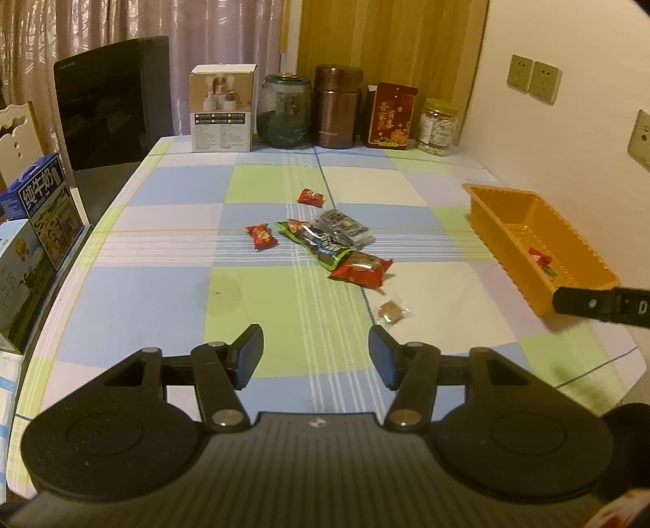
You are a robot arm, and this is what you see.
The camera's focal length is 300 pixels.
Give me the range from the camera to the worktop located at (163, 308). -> 11.6 in
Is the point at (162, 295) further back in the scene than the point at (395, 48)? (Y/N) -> N
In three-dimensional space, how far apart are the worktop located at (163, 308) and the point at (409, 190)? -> 18.4 in
